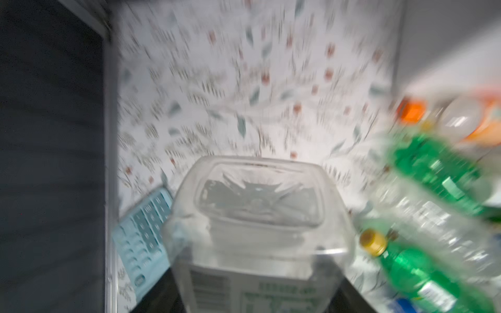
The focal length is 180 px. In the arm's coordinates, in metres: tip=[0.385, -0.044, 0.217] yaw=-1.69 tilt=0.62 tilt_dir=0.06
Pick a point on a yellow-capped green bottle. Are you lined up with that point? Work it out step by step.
Yellow-capped green bottle: pixel (435, 290)
Spot straight below the gripper: (263, 208)
Error right in the picture: about 0.198 m
Error up in the picture: about -0.077 m
Picture right, in the arm's axes = (cos(yaw), sin(yaw)) = (cos(-1.69), sin(-1.69)) = (-0.119, -0.993)
Picture up, in the arm's axes = (-sin(yaw), cos(yaw)) = (0.993, -0.119)
Move = error right * picture right + error up * picture up = 0.198 * (-0.119, -0.993) + (-0.077) * (0.993, -0.119) = (-0.100, -0.187) m
Target = tip + move = (0.385, -0.044) + (-0.100, -0.187) = (0.285, -0.231) m
Distance to move = sqrt((-0.100)^2 + (-0.187)^2) = 0.212 m
Lined up (within 0.02 m)? 0.212 >= 0.02, so no
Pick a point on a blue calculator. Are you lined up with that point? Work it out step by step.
Blue calculator: pixel (136, 234)
Spot straight below the gripper: (263, 208)
Error right in the picture: about -0.209 m
Error up in the picture: about -0.037 m
Picture right, in the arm's axes = (cos(yaw), sin(yaw)) = (cos(-1.69), sin(-1.69)) = (-0.119, -0.993)
Picture up, in the arm's axes = (-sin(yaw), cos(yaw)) = (0.993, -0.119)
Move = error right * picture right + error up * picture up = -0.209 * (-0.119, -0.993) + (-0.037) * (0.993, -0.119) = (-0.012, 0.212) m
Target = tip + move = (0.385, -0.044) + (-0.012, 0.212) = (0.373, 0.168) m
Distance to move = sqrt((-0.012)^2 + 0.212^2) = 0.212 m
Lined up (within 0.02 m)? 0.212 >= 0.02, so no
